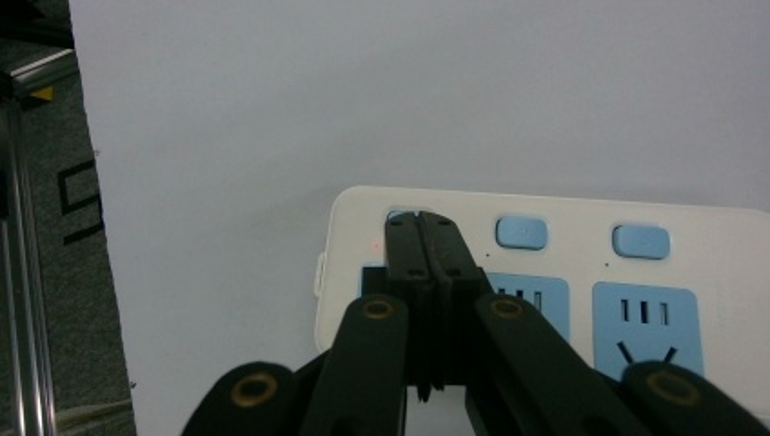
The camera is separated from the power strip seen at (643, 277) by 14 centimetres.
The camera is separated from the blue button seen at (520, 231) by 15 centimetres.
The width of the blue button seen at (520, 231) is 1 centimetre.
